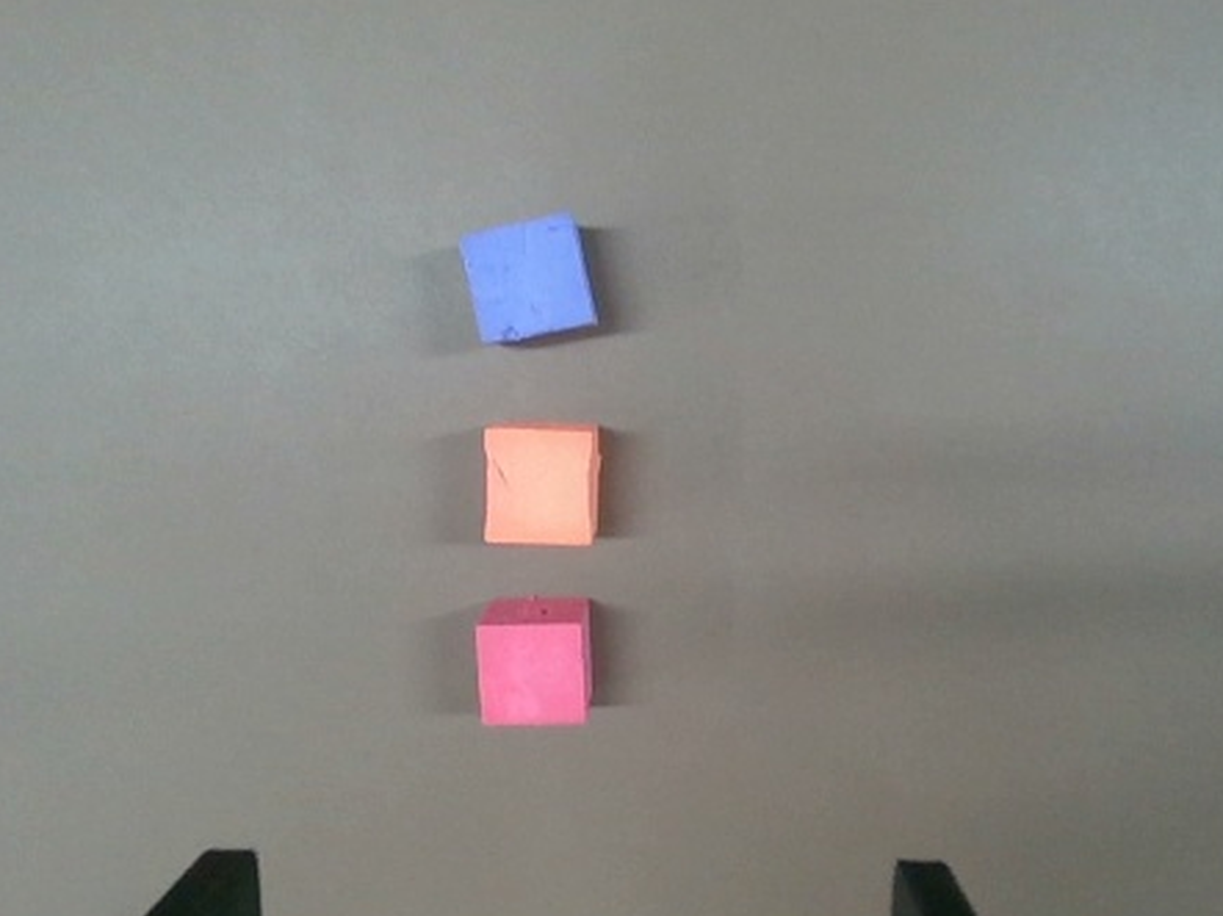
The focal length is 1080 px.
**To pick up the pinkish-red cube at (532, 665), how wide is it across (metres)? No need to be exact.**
Best guess: 0.07 metres.

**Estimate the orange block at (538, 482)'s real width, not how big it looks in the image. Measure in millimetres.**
I'd put it at 63 millimetres.

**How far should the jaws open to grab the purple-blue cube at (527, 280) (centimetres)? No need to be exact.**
I'd say 6 centimetres.

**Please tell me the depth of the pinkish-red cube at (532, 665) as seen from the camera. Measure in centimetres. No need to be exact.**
The camera is 61 centimetres from the pinkish-red cube at (532, 665).

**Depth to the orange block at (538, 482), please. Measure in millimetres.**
That's 595 millimetres.

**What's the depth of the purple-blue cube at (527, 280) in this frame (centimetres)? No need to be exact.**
Maybe 57 centimetres.

